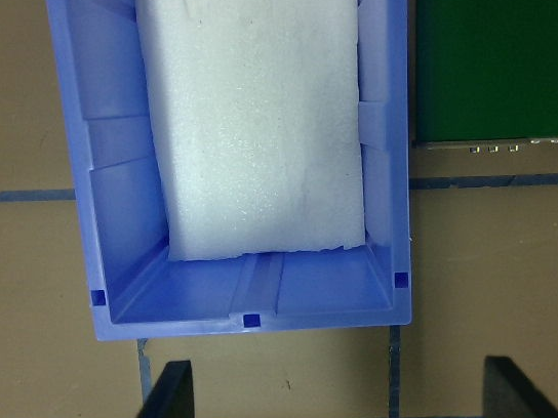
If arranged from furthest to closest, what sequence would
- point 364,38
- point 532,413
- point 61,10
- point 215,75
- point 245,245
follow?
1. point 245,245
2. point 215,75
3. point 364,38
4. point 61,10
5. point 532,413

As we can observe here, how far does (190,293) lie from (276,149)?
133mm

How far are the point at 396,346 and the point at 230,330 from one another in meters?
0.213

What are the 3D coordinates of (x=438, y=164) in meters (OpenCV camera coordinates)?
(0.141, -0.039, 0.415)

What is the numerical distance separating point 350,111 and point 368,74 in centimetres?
4.2

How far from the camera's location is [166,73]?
15.03 inches

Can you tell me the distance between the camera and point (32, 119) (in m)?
0.424

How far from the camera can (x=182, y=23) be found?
0.373 meters

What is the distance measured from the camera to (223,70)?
0.380 m

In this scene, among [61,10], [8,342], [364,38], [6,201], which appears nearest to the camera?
[61,10]

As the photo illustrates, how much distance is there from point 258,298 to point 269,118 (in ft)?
0.476

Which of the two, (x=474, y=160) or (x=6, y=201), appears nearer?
(x=474, y=160)

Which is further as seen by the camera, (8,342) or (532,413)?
(8,342)

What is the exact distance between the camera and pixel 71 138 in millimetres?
305

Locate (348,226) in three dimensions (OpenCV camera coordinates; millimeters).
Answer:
(59, 15, 403)

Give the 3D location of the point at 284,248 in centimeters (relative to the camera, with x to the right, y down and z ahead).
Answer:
(0.5, 3.4, 40.9)

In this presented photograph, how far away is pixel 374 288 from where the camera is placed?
33.6 cm

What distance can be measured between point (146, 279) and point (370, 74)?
22.7 centimetres

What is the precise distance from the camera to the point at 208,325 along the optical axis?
0.317 metres

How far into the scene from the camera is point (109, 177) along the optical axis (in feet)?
1.084

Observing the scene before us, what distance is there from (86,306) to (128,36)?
10.07 inches

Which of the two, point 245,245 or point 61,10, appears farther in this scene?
point 245,245

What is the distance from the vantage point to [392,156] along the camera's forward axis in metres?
0.291
